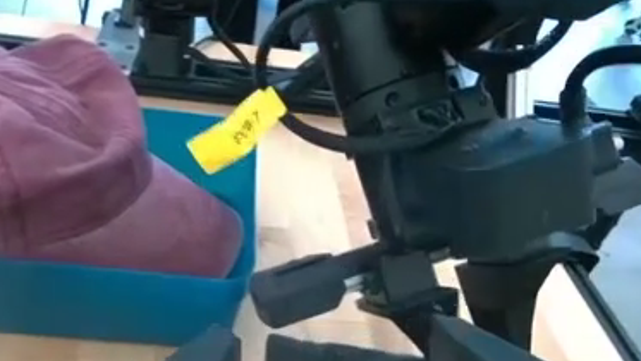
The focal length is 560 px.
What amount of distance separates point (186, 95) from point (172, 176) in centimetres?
24.1

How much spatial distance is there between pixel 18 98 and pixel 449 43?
23.5 centimetres

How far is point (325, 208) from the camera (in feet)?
1.571

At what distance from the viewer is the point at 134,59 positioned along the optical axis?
0.591 metres

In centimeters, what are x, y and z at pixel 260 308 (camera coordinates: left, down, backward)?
(2.4, 5.1, -21.5)

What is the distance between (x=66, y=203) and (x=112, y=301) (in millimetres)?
59

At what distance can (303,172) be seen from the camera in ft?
1.702

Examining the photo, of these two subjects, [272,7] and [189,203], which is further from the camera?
[272,7]

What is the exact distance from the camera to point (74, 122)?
0.326 meters

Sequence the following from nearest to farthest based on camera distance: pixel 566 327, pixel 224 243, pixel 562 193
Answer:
pixel 562 193
pixel 224 243
pixel 566 327

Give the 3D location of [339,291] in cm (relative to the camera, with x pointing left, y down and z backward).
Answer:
(-0.7, 4.5, -22.2)

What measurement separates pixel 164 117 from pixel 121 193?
0.127 meters

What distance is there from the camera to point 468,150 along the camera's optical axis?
8.24 inches

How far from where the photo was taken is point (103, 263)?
30.6 centimetres

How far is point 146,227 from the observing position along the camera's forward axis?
0.324 meters

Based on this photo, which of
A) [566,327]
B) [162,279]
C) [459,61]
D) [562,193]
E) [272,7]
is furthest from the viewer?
[272,7]

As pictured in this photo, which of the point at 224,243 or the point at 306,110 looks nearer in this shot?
the point at 224,243

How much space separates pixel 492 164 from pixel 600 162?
0.271 feet

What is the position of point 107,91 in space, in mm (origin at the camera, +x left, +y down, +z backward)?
(138, -57, -358)

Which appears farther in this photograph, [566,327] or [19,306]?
[566,327]

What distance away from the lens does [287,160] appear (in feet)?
1.743

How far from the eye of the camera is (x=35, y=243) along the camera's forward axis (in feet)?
0.928

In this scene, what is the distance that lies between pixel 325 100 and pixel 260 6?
1.313ft
